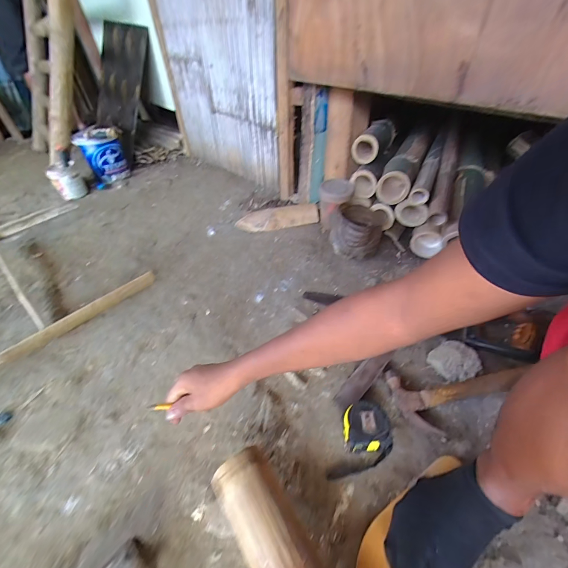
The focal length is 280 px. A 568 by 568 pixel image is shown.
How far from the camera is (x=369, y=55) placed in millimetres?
625

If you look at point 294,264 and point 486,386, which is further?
point 294,264

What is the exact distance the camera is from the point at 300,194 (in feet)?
3.594

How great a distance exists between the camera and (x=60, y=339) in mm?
679

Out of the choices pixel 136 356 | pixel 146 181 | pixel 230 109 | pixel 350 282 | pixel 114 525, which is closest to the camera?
pixel 114 525

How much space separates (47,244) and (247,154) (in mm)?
842

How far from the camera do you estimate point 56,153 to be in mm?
1224

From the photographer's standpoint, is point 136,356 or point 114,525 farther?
point 136,356

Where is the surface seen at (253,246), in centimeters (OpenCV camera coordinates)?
(-10.1, -12.2, 91.1)

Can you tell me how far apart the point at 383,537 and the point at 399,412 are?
0.195m

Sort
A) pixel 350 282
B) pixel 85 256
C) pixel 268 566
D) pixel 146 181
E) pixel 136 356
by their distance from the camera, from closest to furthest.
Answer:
1. pixel 268 566
2. pixel 136 356
3. pixel 350 282
4. pixel 85 256
5. pixel 146 181

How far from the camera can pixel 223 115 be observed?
1176 mm

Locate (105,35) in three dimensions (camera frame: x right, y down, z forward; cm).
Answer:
(-102.8, -143.1, 160.0)

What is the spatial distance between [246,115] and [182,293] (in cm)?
75.7

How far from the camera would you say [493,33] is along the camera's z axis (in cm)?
47.6

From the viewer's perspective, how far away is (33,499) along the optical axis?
18.24 inches

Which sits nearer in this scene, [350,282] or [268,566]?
[268,566]

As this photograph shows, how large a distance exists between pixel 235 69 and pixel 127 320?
97.0cm

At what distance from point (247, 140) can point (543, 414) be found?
1.232 meters

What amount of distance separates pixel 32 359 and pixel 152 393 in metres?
0.325

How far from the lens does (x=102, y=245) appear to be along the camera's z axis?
101.0 cm

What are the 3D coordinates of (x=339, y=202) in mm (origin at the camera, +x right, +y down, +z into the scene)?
(171, -251, 854)

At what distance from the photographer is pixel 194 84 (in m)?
1.201
